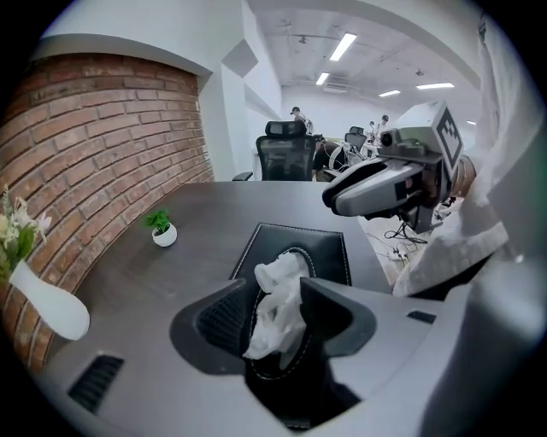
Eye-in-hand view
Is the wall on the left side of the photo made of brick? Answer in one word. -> Yes
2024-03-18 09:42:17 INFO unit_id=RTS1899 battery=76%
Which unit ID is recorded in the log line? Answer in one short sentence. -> The unit ID is RTS1899.
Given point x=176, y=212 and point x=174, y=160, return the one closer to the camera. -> Point x=176, y=212
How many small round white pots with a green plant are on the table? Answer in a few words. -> One small pot
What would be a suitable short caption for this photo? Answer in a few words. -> Gripper at a black tissue box
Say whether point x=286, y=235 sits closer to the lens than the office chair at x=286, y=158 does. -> Yes
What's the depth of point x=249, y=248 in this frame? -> 0.153 meters
